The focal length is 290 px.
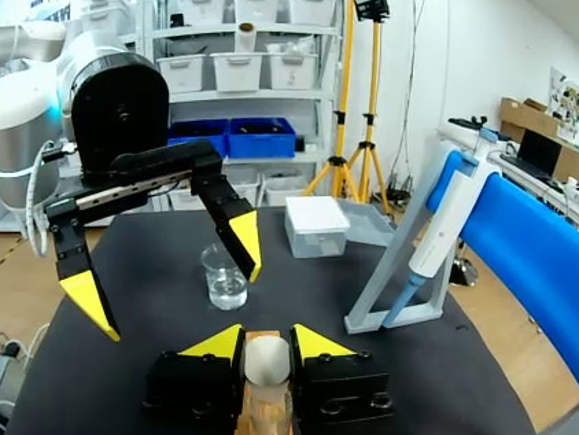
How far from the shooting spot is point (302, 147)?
1.895m

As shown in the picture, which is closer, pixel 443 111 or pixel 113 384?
pixel 113 384

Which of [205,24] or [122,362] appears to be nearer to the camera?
[122,362]

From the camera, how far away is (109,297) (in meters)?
0.409

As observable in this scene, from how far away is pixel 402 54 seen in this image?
2.062 meters

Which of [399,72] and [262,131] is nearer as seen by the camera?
[262,131]

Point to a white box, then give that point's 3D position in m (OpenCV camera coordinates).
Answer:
(317,228), at (0.050, 0.019, 0.514)

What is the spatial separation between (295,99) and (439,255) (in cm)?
217.8

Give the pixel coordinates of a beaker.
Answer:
[224,277]

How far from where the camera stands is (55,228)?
0.136m

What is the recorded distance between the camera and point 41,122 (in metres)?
0.214

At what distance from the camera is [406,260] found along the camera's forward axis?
53.6 centimetres

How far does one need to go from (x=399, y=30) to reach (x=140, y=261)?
2.538 meters

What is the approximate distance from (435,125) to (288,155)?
1.639 meters

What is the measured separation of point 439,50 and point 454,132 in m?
0.877

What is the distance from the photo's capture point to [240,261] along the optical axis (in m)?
0.175

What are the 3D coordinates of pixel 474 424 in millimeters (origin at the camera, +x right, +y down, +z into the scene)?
(237, 254, 235)

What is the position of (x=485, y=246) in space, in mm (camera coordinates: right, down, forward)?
(168, 23, 206)

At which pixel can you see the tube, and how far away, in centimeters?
(266, 383), 9.0 centimeters

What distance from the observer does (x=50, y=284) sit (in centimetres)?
133.0
